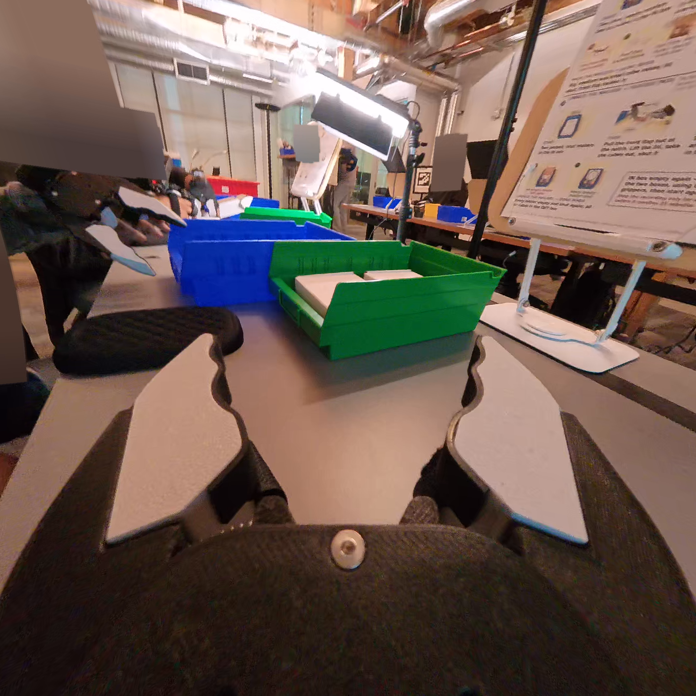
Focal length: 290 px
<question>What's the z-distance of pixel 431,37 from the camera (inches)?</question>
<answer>147.0 in</answer>
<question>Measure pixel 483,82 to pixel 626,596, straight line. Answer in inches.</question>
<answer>257.1 in</answer>
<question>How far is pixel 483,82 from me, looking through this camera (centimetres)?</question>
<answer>458.4 cm</answer>
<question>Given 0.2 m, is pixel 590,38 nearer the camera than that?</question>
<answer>no</answer>
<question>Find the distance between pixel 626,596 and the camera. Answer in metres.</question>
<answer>0.048 m</answer>
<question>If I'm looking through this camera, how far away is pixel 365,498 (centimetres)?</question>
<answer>20.6 cm</answer>
